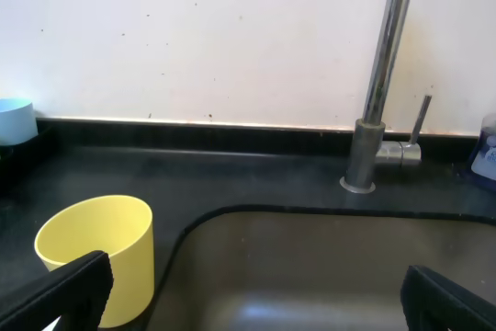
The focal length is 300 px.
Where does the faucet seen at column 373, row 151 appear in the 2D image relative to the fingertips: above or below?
above
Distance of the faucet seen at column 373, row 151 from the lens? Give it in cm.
37.8
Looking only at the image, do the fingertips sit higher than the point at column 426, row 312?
yes
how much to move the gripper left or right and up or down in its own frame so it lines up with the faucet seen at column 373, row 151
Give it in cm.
right by 14.2, down by 8.4
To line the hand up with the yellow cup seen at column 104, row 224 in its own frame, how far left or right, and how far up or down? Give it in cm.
left by 13.3, down by 8.8
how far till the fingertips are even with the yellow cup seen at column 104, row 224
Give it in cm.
13.1
